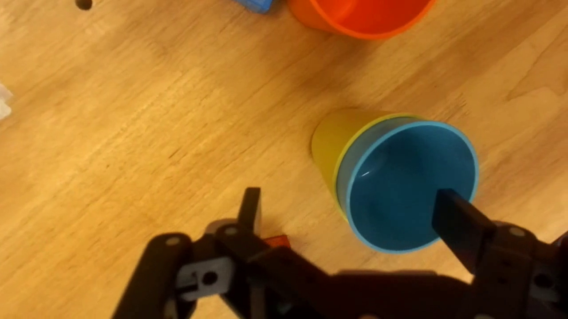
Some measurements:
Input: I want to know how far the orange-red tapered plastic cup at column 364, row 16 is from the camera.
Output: ~21.1 cm
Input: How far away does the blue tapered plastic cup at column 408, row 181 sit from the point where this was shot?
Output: ~23.0 cm
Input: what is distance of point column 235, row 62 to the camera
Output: ~23.4 cm
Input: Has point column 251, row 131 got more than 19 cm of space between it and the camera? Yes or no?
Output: yes
